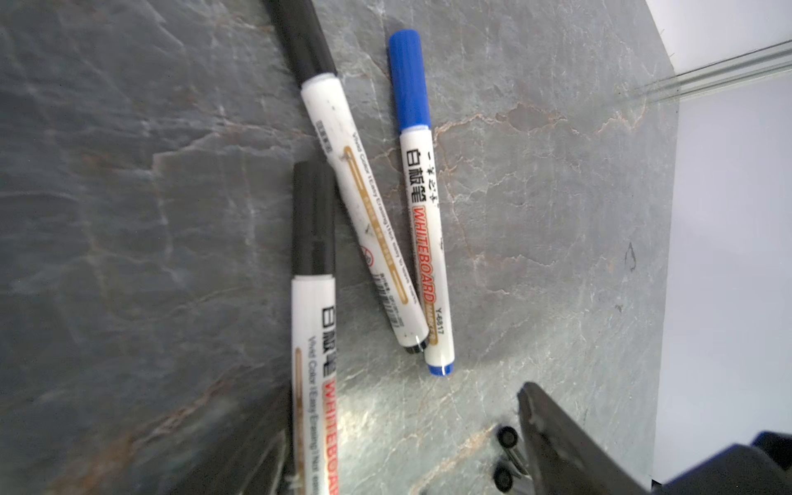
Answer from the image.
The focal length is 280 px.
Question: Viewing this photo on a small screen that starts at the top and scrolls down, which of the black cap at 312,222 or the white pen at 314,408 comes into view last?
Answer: The white pen

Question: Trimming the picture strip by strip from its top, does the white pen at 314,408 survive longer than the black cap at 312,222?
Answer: Yes

